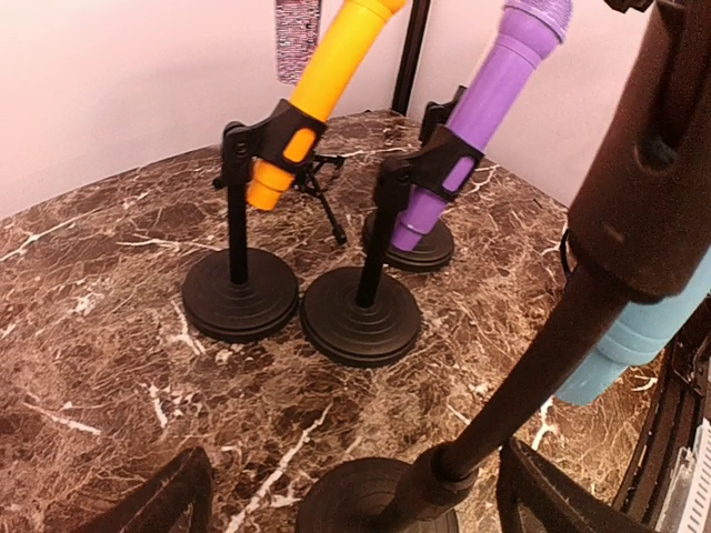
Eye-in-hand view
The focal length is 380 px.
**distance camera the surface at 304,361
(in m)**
0.312m

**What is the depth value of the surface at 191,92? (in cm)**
52.6cm

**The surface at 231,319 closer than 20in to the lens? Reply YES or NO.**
YES

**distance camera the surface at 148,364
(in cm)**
28.2cm

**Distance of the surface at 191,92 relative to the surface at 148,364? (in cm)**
44.0cm

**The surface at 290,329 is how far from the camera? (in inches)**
13.2in

